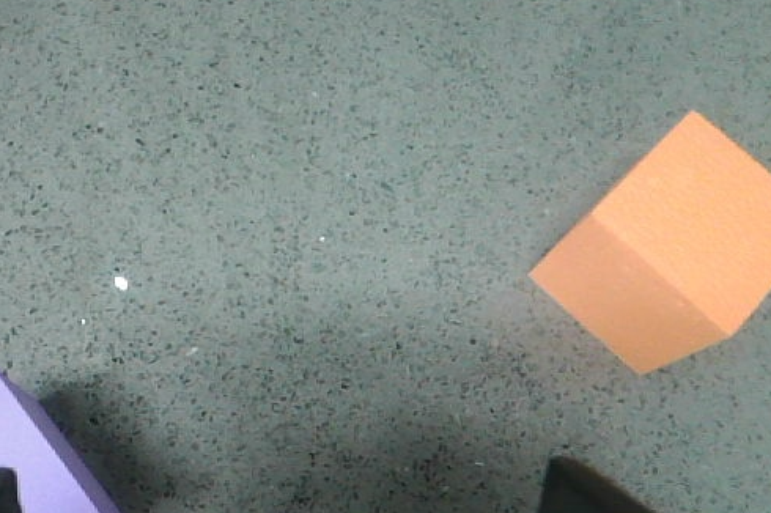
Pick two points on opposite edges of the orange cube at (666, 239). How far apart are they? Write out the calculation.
True span: about 6.0 cm
Edge pixels: (614, 187), (746, 318)
Span in pixels = sqrt((746 - 614)^2 + (318 - 187)^2) = 186 px
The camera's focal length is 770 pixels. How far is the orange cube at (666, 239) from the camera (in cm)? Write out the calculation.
Distance = focal length * true span / span in pixels = 770 * 6.0 / 186 = 24.8 cm
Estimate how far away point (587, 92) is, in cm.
35.0
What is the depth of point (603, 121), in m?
0.346
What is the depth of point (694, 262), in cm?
26.1
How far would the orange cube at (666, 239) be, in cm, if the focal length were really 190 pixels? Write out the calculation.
Distance = focal length * true span / span in pixels = 190 * 6.0 / 186 = 6.1 cm
